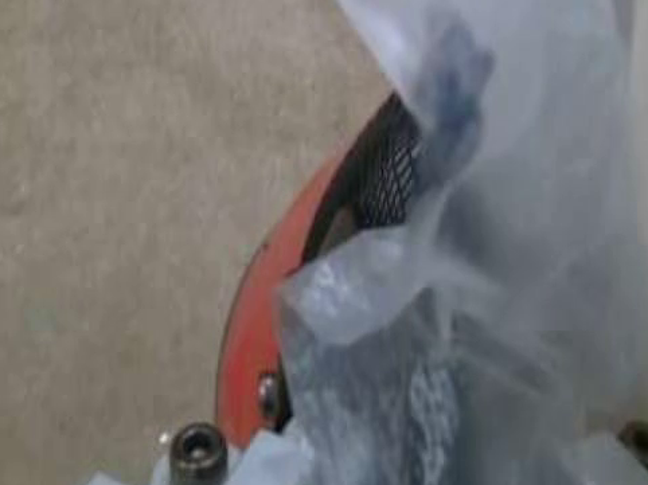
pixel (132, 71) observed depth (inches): 23.4
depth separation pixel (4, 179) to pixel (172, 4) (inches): 5.2
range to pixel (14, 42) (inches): 22.3
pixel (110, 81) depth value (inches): 23.0
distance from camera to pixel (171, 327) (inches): 20.0
